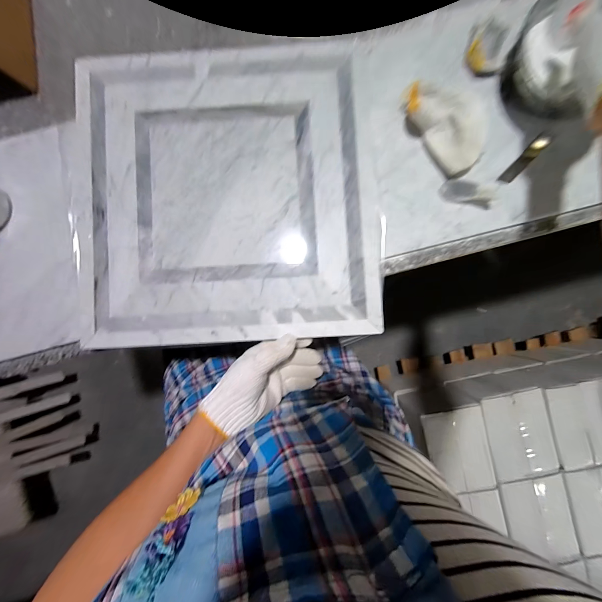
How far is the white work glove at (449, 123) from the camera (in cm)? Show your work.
Endpoints: (446, 88), (447, 178)
Actual size ≈ 11.9 cm
Apparent size = √((447 - 446)² + (178 - 88)²) = 90 px
Focal length ≈ 250 px
Distance = focal length × actual size / apparent size = 250 × 11.9 / 90 = 33.1 cm
